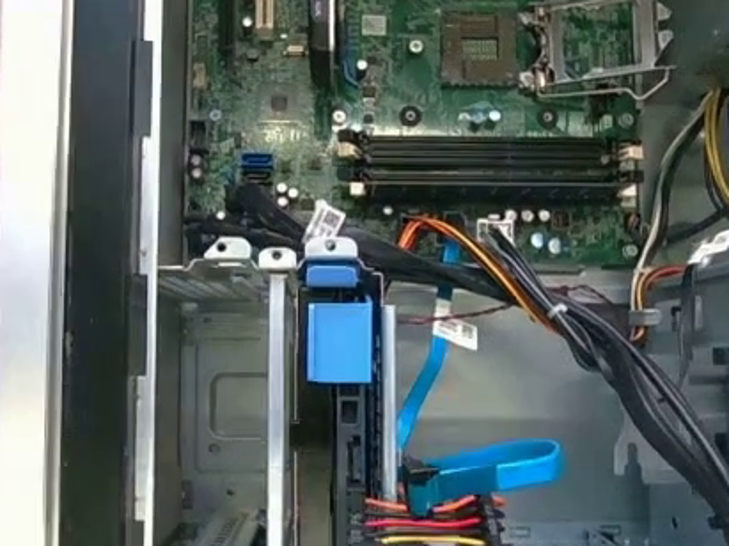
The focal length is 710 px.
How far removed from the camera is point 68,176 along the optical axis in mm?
216

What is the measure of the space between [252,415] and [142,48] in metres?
0.21

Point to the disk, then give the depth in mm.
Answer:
(325,481), 232 mm

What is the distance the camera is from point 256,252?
0.33m

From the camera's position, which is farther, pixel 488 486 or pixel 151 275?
pixel 488 486

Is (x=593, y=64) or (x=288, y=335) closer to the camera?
(x=288, y=335)

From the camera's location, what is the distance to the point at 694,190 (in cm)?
39.9

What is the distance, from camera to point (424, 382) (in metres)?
0.32

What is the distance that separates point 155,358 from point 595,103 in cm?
28.6

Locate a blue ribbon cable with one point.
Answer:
[488, 465]

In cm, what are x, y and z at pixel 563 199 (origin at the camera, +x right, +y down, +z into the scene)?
(10.5, -3.9, 37.8)

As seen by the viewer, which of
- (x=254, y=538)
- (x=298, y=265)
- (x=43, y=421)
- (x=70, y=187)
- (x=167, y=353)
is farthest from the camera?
(x=43, y=421)

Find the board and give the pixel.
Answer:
(488, 64)

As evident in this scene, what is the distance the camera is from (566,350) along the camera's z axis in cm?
39.6

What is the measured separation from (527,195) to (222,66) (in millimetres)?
178

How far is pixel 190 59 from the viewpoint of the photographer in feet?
1.26

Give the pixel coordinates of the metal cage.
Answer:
(215, 454)

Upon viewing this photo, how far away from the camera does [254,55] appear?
385mm

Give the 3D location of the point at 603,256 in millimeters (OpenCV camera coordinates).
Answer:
(129, -9, 385)

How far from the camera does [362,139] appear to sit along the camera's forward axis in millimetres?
371

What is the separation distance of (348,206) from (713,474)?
21.2 cm
